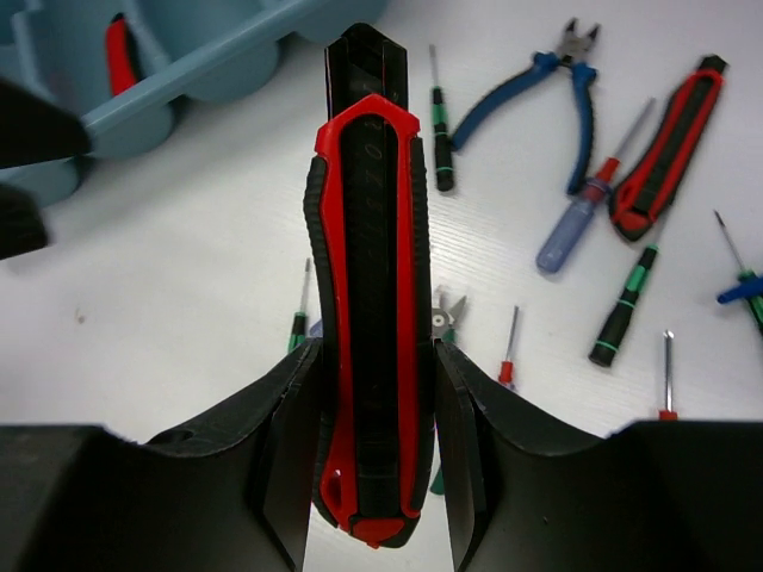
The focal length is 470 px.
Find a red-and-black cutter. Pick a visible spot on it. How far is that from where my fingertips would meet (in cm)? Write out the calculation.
Where the fingertips would meet: at (377, 350), depth ~ 14.9 cm
Red-and-black cutter: at (366, 179), depth ~ 12.1 cm
Forward = object depth - fingertip depth = 12.1 - 14.9 = -2.8 cm
Right of the fingertips ~ -0.3 cm
Down from the fingertips ~ -4.8 cm
Straight-line distance = sqrt(forward**2 + right**2 + down**2) = sqrt((-2.8)**2 + (-0.3)**2 + (-4.8)**2) = 5.6 cm
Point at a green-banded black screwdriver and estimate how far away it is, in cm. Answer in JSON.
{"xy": [613, 333], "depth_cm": 33.3}
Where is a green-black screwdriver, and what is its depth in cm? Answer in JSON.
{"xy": [301, 316], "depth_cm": 40.2}
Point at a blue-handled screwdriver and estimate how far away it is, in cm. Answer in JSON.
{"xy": [574, 223], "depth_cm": 35.5}
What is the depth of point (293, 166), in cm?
44.2
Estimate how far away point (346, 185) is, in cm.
12.1
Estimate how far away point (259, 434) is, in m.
0.077
